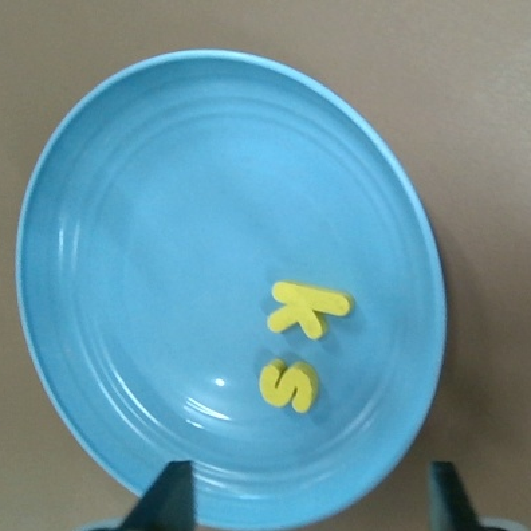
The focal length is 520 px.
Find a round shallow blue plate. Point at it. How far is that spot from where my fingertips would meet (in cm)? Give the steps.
Where the fingertips would meet: pixel (310, 481), depth ≈ 16.4 cm
Round shallow blue plate: pixel (212, 177), depth ≈ 22.1 cm
Ahead = object depth − fingertip depth = 22.1 − 16.4 = 5.7 cm
Right of the fingertips ≈ -4.6 cm
Down from the fingertips ≈ -10.8 cm
Distance = √(ahead² + right² + down²) = √(5.7² + (-4.6)² + (-10.8)²) = 13.0 cm
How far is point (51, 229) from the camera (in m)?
0.239
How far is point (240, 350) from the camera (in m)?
0.230
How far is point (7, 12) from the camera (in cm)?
25.0
